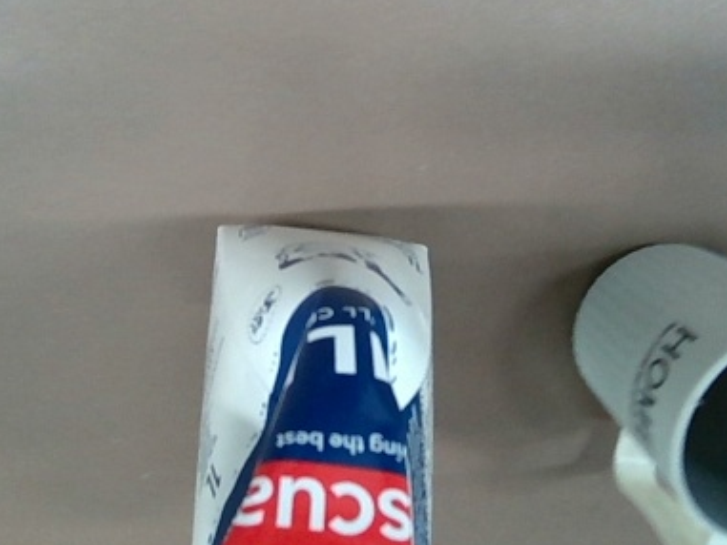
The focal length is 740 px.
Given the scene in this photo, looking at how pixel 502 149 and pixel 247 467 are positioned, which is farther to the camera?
pixel 502 149

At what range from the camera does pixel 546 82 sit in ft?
0.933

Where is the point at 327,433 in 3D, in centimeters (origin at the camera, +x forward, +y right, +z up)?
(12.5, -0.6, -2.7)

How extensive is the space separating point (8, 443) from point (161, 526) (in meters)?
0.074

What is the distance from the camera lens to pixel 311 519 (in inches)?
4.41

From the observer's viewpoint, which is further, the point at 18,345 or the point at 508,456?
the point at 508,456

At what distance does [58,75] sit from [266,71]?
0.076m

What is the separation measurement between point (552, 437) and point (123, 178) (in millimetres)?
212

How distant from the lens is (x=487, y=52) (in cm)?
27.9

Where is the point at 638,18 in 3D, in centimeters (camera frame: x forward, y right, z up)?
(28.0, 10.4, 9.7)

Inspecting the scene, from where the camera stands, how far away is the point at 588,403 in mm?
325

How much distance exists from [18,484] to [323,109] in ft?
0.674

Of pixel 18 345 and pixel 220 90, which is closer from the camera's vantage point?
pixel 220 90

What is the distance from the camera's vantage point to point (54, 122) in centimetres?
27.4

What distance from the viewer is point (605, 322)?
284mm

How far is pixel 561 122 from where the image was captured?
289mm

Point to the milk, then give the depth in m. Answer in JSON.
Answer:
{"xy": [317, 416], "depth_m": 0.129}

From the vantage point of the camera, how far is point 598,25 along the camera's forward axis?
0.279 meters
